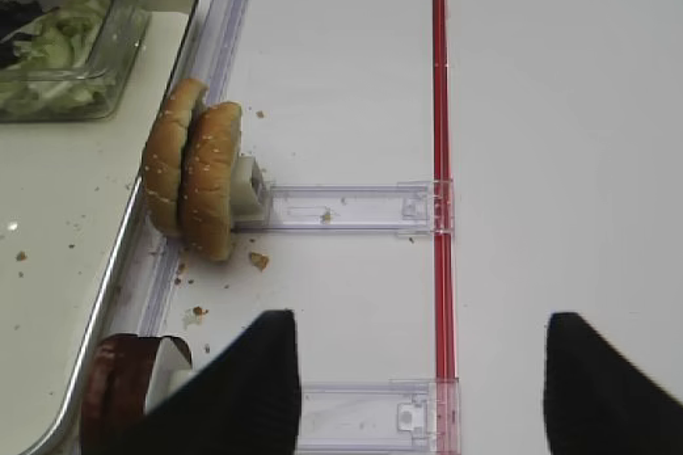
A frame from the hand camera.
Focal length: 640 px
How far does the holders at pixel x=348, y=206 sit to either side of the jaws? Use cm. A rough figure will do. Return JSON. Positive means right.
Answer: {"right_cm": -4}
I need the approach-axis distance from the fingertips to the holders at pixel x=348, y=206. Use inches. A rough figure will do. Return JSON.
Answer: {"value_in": 7}
